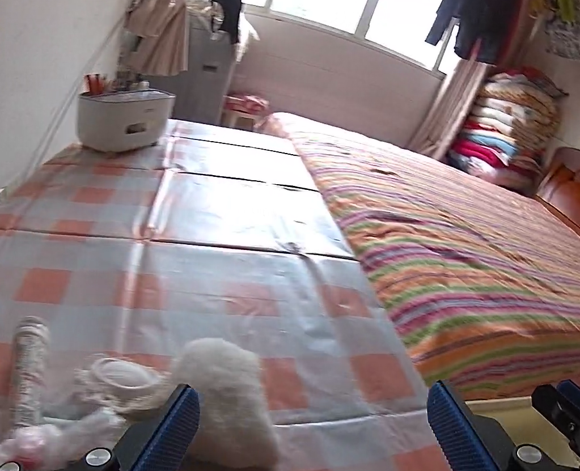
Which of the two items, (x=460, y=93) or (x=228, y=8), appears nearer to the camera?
(x=228, y=8)

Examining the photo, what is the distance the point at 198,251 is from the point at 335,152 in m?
0.789

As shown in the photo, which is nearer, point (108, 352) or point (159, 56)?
point (108, 352)

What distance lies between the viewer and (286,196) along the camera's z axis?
25.50 inches

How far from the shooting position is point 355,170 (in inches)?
37.73

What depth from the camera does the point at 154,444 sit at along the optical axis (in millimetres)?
76

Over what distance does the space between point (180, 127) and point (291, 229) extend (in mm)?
577

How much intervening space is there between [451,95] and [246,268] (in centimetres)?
294.5

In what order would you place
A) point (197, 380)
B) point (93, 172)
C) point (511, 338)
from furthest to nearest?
point (93, 172) → point (511, 338) → point (197, 380)

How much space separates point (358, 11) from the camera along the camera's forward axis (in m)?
2.406

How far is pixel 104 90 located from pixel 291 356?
0.663 m

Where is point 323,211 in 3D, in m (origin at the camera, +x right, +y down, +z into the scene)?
(0.060, -0.044, 0.631)

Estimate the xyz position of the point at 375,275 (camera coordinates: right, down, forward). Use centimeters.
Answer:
(13.3, 6.1, 53.1)

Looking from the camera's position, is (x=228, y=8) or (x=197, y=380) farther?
(x=228, y=8)

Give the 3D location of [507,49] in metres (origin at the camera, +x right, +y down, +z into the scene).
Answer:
(1.582, -1.514, 2.002)

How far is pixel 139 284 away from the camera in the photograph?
339 mm

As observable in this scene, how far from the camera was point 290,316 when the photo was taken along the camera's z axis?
356mm

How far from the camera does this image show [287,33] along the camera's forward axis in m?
2.378

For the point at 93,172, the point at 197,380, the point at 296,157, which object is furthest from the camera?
the point at 296,157

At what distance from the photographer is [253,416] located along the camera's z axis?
195 millimetres

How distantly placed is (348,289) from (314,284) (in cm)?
4.5

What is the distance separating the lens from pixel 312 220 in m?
0.586

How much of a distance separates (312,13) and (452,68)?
1283 millimetres
